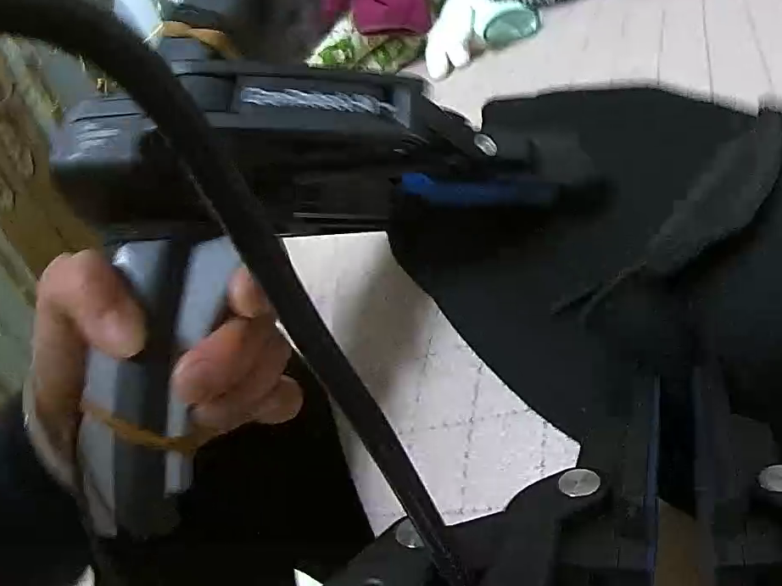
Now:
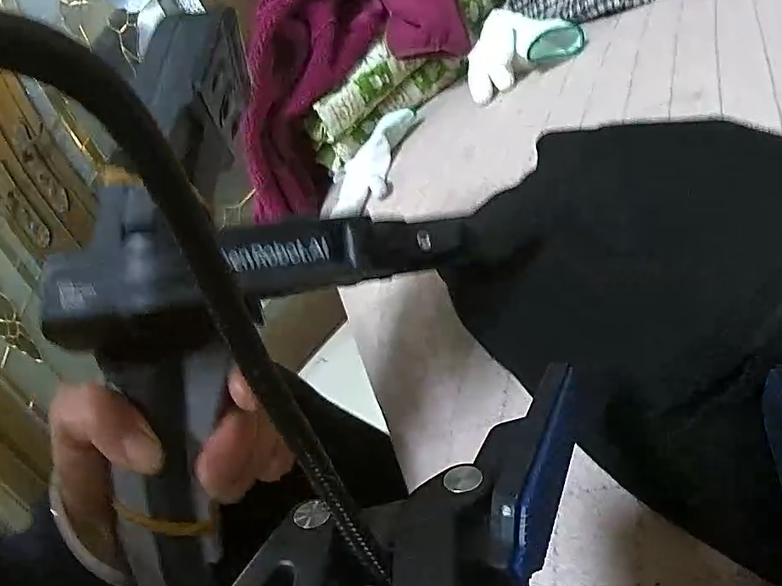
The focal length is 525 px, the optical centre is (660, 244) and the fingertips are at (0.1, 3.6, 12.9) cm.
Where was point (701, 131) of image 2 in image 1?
[630, 96]
